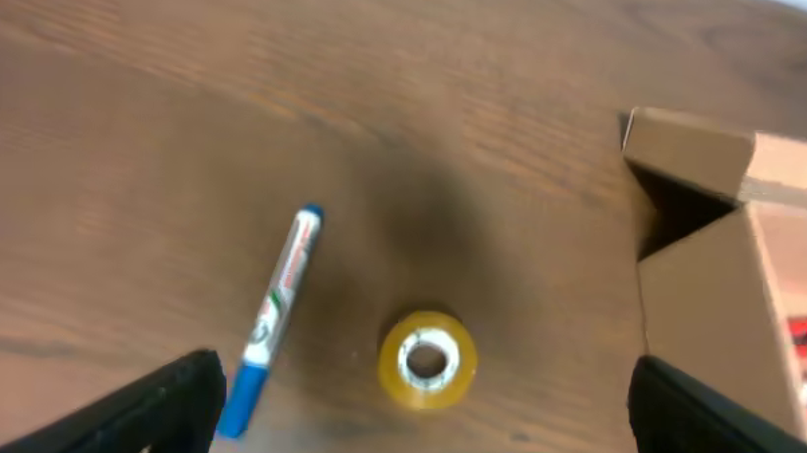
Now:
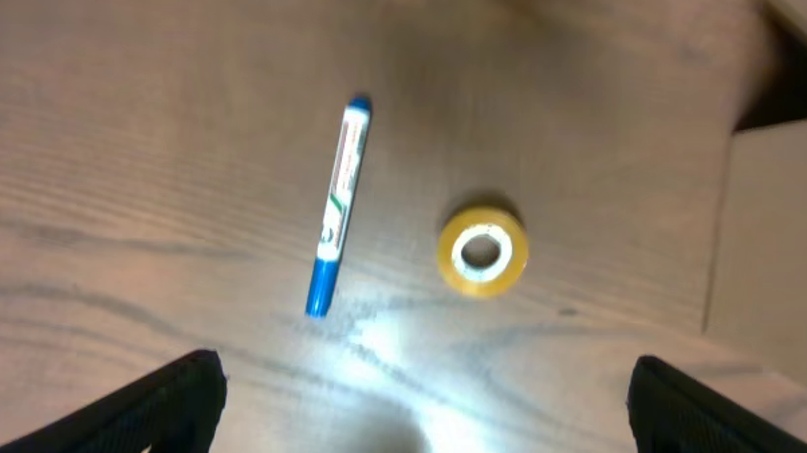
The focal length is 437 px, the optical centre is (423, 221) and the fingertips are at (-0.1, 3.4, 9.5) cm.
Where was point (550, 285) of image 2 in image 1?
[501, 403]
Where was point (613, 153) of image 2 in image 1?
[544, 274]
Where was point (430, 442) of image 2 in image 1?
out of view
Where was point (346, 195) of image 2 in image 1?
[288, 292]
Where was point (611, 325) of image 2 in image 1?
out of view
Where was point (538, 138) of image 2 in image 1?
[476, 257]
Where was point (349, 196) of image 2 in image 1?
[291, 295]
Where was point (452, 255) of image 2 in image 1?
[398, 361]
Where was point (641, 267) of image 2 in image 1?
[586, 385]
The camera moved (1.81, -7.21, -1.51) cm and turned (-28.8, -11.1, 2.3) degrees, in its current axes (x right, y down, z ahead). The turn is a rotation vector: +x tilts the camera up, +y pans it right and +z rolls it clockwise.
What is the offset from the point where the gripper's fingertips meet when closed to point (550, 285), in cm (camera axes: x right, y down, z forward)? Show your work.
In image 1: (501, 403)
Lens distortion: small
Without the rotation = (501, 403) rotated by (28.8, 11.1, -2.3) degrees = (588, 171)
Disparity in y = 171 - 285 = -114 px
Pixels from centre = 171 - 221 = -50 px
Depth = (focal length * move down - pixels from centre * move ahead) / disparity = (437 * (-7.21) - (-50) * (-1.51)) / (-114) = (-3150.77 - 75.5) / (-114) = -3226.27 / (-114) = 28.3 cm
Right of the camera = (x - centre x) * depth / focal length = (550 - 423) * 28.3 / 437 = 8.2 cm
Down from the camera = (y - centre y) * depth / focal length = (285 - 221) * 28.3 / 437 = 4.1 cm
Offset = (right, down, depth) - fingertips = (8.2, 4.1, 28.3) - (-0.1, 3.4, 9.5) = (8.3, 0.7, 18.8) cm
Between the fingers? no
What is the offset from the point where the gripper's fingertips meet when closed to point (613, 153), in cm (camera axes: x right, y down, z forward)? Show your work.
In image 1: (544, 274)
Lens distortion: small
Without the rotation = (544, 274) rotated by (28.8, 11.1, -2.3) degrees = (654, 32)
Disparity in y = 32 - 153 = -121 px
Pixels from centre = 32 - 221 = -189 px
Depth = (focal length * move down - pixels from centre * move ahead) / disparity = (437 * (-7.21) - (-189) * (-1.51)) / (-121) = (-3150.77 - 285.39) / (-121) = -3436.16 / (-121) = 28.4 cm
Right of the camera = (x - centre x) * depth / focal length = (613 - 423) * 28.4 / 437 = 12.3 cm
Down from the camera = (y - centre y) * depth / focal length = (153 - 221) * 28.4 / 437 = -4.4 cm
Offset = (right, down, depth) - fingertips = (12.3, -4.4, 28.4) - (-0.1, 3.4, 9.5) = (12.4, -7.8, 18.9) cm
Between the fingers? no
